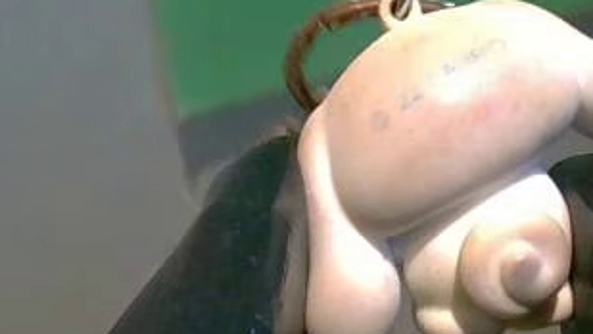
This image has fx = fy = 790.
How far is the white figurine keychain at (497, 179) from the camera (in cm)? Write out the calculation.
True span ≈ 3.6 cm
Endpoints: (484, 1), (509, 326)
Span in the image = √((509 − 484)² + (326 − 1)²) = 326 px
Distance = focal length × true span ÷ span in the image = 790 × 3.6 ÷ 326 = 8.7 cm
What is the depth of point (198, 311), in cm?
6.6
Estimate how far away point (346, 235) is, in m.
0.087
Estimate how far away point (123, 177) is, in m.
0.415
